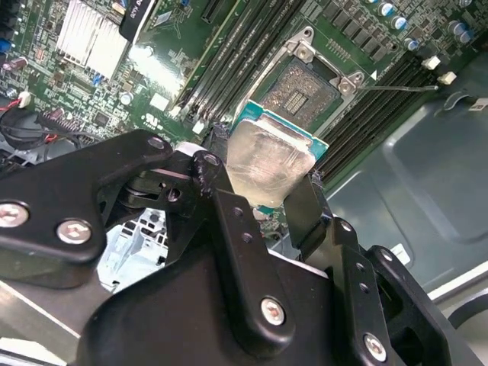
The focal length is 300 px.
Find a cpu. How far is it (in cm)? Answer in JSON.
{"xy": [268, 162], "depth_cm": 14.4}
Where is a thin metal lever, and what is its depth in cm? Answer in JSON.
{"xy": [398, 89], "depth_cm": 24.9}
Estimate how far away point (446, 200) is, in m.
0.201
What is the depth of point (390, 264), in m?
0.107
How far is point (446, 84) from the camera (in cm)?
23.3
